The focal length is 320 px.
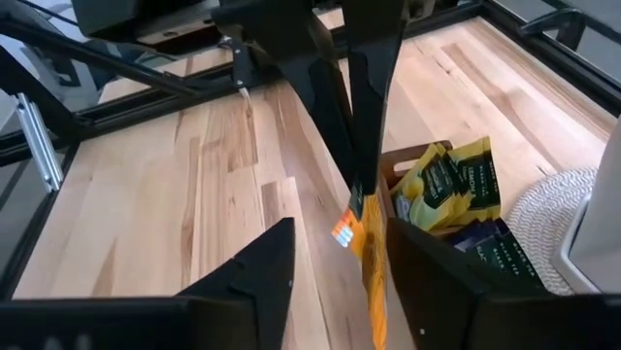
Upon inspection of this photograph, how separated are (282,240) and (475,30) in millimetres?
550

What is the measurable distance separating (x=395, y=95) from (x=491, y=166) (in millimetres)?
230

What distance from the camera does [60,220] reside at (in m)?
0.431

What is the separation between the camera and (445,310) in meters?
0.068

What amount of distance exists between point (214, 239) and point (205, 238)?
0.043 feet

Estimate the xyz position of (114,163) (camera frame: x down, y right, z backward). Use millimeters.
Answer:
(-19, -317, -486)

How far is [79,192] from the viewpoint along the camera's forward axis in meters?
0.461

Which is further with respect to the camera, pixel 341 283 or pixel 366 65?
pixel 341 283

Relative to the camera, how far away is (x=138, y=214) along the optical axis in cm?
40.8

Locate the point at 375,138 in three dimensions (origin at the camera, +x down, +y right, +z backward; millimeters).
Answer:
(-13, 21, -114)

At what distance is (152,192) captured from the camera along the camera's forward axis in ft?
1.400

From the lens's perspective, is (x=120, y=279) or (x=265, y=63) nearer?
(x=120, y=279)

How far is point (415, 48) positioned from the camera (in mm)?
505

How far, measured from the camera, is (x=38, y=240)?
1.362 ft

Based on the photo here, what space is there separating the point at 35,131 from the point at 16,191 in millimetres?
106

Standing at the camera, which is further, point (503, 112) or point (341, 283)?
point (503, 112)

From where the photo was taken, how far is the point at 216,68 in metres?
0.563
